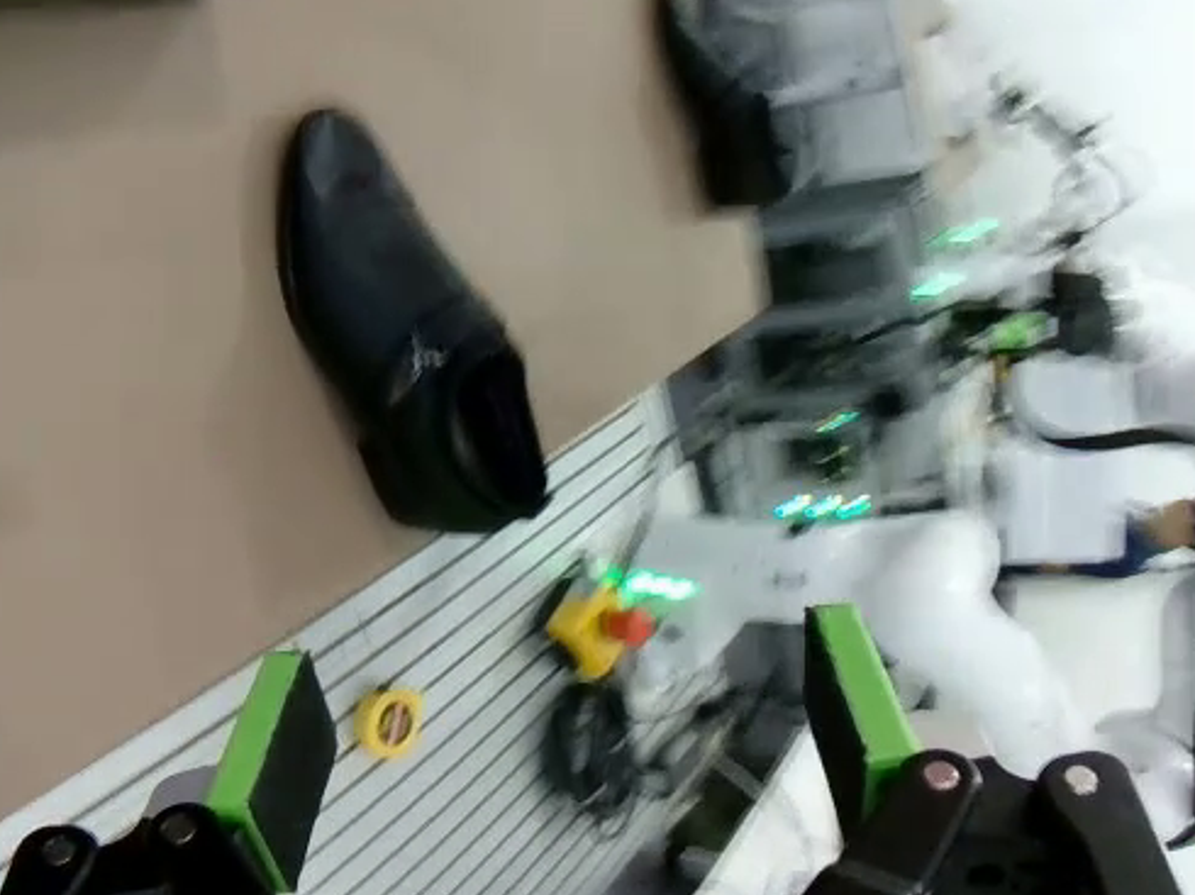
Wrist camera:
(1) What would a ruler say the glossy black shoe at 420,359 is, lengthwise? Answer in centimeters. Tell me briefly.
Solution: It comes to about 26.1 cm.
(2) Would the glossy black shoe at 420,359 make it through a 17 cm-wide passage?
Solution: Yep
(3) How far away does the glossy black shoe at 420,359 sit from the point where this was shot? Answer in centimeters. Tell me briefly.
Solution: It's 48.0 cm away.
